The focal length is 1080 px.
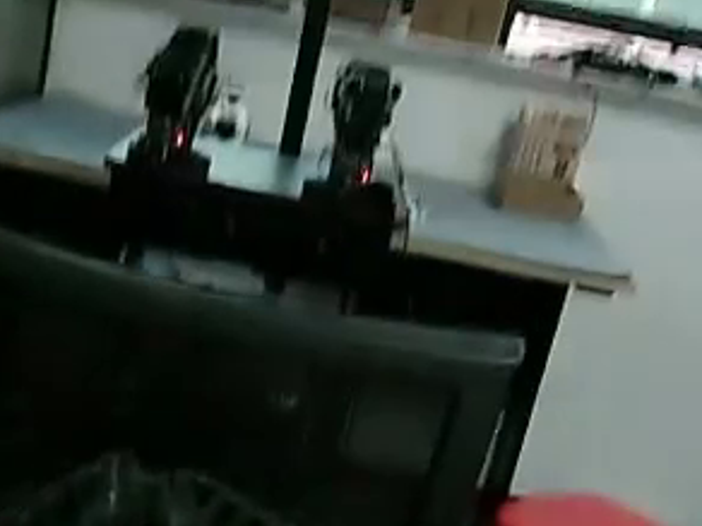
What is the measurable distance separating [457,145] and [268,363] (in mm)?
1618

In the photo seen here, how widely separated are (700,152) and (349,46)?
71.4 cm

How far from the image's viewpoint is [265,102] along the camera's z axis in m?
2.23

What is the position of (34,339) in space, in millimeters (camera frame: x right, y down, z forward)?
(-215, 52, 718)

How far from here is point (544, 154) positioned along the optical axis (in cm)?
216.2

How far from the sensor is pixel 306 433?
0.70 meters

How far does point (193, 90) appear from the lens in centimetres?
133.6

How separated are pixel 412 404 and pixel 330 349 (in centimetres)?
6.4

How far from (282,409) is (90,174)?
1061 mm

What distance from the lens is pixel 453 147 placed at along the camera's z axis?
2253mm

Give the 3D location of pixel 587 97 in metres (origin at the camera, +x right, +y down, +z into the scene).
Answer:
(0.457, -0.322, 2.219)

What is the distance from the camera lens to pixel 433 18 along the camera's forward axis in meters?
2.21

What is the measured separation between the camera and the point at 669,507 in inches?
95.71

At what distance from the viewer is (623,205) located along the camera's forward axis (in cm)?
227.0

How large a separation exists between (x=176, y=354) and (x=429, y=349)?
16.2 cm

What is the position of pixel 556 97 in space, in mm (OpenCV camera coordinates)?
(399, -324, 2223)

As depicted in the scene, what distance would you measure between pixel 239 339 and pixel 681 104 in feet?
5.68

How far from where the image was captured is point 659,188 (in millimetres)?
2258
